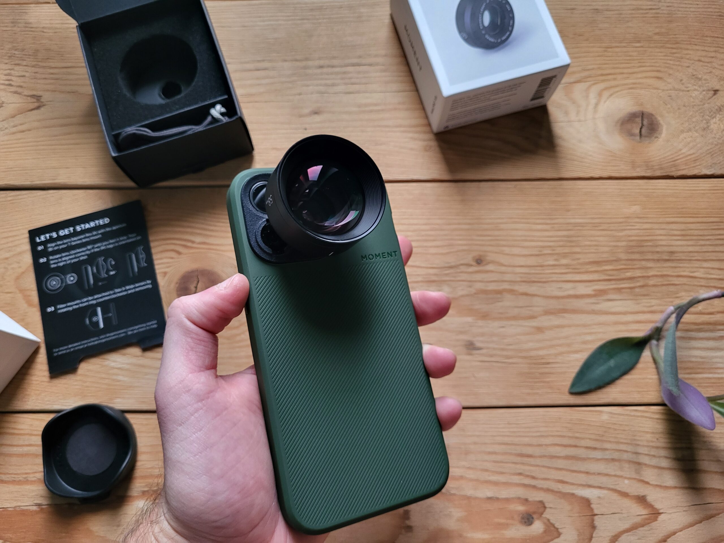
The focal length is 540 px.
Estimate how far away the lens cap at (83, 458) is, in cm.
31.4
